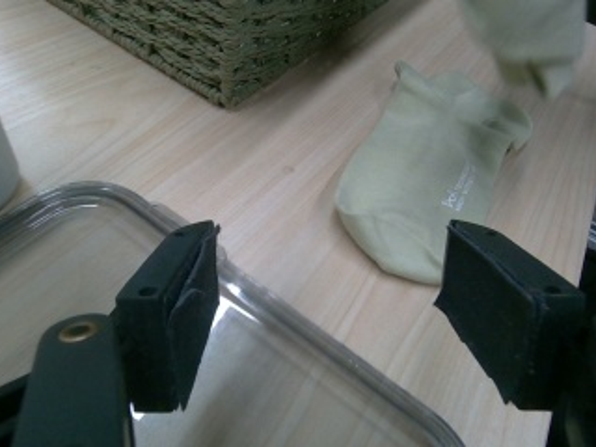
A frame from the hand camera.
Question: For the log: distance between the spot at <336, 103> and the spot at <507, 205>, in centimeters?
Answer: ~12 centimeters

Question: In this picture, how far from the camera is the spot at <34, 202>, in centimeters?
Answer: ~17 centimeters

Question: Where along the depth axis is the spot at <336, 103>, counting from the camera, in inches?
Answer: ~10 inches

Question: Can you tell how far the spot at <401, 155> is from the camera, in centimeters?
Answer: ~23 centimeters

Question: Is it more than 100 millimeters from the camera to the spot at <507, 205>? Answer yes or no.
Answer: Yes

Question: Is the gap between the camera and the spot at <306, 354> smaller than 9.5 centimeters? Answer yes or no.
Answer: No

